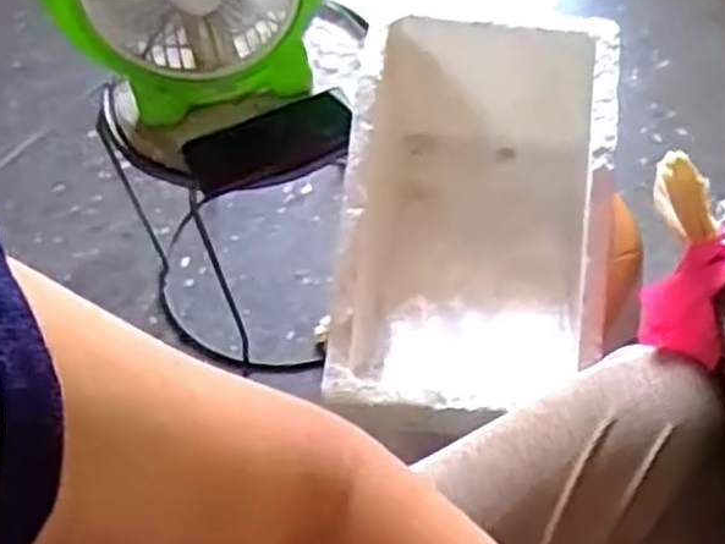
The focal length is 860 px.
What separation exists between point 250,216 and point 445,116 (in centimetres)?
41.0

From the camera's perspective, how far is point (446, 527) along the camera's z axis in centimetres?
29.8

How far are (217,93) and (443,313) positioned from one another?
327mm

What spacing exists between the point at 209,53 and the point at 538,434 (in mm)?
669

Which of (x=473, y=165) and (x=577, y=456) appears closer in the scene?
(x=577, y=456)

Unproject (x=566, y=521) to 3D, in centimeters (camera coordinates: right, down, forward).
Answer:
(11.0, 13.4, 44.4)

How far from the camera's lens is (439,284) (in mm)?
780

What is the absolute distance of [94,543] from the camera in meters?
0.25

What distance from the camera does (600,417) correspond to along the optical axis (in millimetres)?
449

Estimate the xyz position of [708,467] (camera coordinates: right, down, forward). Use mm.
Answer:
(189, 107, 443)

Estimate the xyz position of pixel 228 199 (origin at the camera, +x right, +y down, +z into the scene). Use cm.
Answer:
(-17.2, -9.3, 117.4)

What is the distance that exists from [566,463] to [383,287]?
36.6cm

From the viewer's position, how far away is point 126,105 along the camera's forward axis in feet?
2.92

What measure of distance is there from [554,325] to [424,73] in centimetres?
26.9

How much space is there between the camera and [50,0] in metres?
0.79

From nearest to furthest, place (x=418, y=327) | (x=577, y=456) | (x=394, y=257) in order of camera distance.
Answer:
(x=577, y=456) < (x=418, y=327) < (x=394, y=257)

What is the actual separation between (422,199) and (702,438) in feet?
1.44

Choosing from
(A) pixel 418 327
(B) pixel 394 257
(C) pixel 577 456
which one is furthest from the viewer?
(B) pixel 394 257

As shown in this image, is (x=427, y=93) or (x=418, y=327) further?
(x=427, y=93)

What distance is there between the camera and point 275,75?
2.880ft

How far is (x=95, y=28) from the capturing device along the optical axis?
31.98 inches

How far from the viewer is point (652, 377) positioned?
0.46 m

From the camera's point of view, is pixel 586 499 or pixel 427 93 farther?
pixel 427 93
